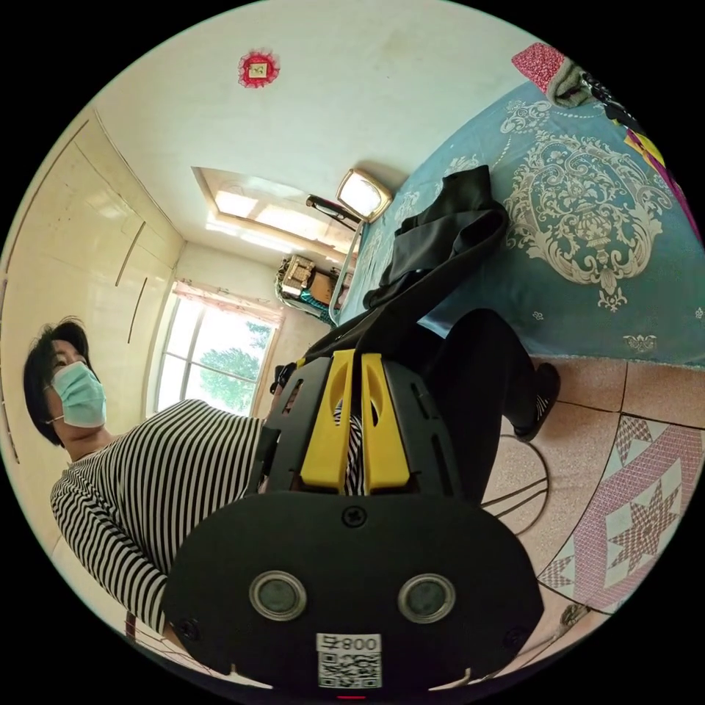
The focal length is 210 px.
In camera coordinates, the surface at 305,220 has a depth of 2.10 m.
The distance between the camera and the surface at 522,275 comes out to 0.32 m.
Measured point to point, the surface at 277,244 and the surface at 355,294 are 2.13 m apart.
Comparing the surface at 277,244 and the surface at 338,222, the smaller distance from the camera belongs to the surface at 338,222.
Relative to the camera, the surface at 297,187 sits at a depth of 1.44 m.
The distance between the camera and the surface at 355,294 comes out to 1.37 m.
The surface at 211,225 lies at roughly 2.26 m from the camera.
